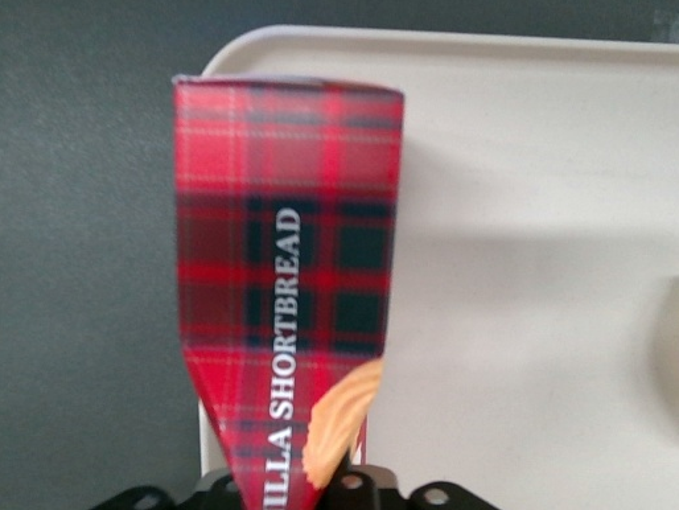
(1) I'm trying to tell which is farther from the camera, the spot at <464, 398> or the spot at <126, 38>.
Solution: the spot at <464, 398>
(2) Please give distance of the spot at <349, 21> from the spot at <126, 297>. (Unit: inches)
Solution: 5.3in
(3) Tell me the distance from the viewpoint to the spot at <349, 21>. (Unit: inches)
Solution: 7.7in
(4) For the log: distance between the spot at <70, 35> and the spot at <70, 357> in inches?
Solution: 4.7in
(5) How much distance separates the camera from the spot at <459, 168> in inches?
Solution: 8.1in
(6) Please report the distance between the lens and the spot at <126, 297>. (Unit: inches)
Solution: 7.7in
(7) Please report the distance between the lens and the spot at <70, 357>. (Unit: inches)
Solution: 7.7in
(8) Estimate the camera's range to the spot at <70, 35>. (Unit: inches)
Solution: 7.2in
